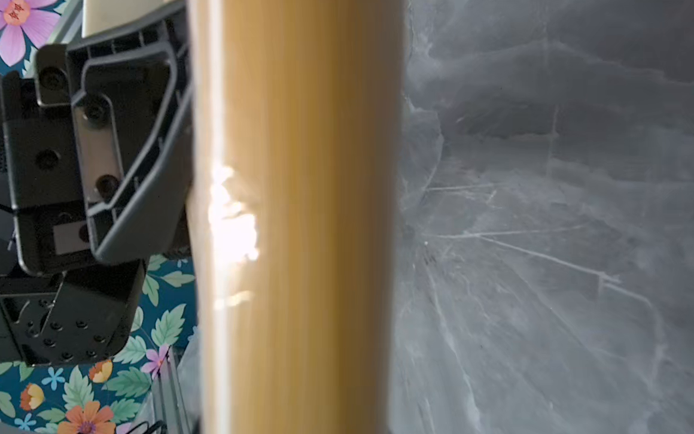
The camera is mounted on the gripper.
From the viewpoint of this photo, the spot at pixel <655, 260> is 22 cm away.
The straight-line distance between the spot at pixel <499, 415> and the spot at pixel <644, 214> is 12 cm.
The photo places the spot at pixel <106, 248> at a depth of 11 cm.
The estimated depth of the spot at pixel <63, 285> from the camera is 19 cm.
